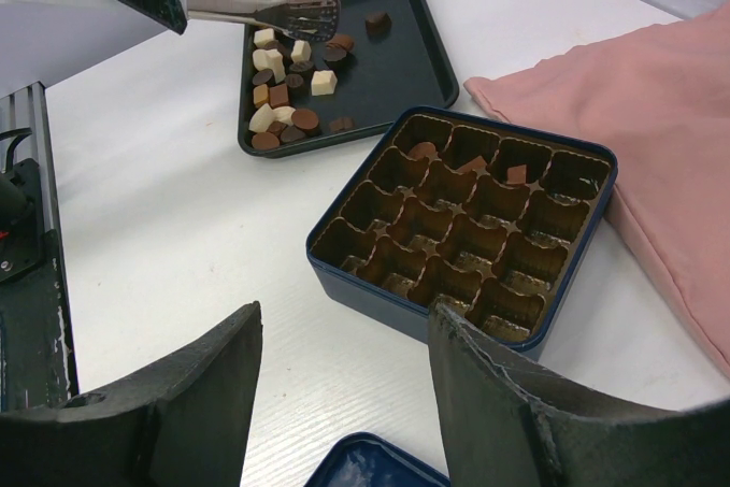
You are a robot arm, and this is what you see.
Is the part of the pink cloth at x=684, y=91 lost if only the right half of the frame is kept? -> no
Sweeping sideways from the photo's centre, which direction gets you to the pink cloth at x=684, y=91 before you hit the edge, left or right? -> right
